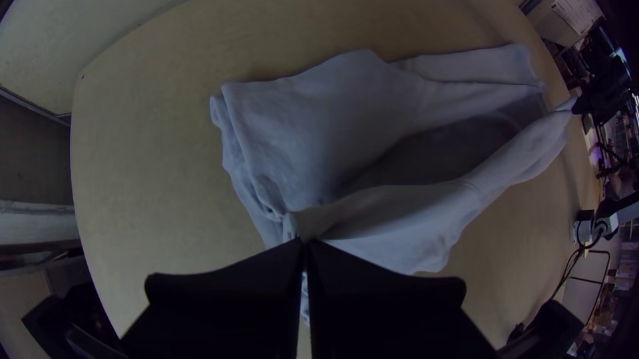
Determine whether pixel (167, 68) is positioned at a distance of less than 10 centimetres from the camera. Nope.
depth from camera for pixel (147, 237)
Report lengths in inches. Its depth is about 8.4 inches.
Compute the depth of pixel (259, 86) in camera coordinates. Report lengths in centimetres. 21.6 centimetres or so.
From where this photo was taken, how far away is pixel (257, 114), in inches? About 8.3 inches.
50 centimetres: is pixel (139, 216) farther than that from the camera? Nope.
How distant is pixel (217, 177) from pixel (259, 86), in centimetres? My estimate is 10.2 centimetres.
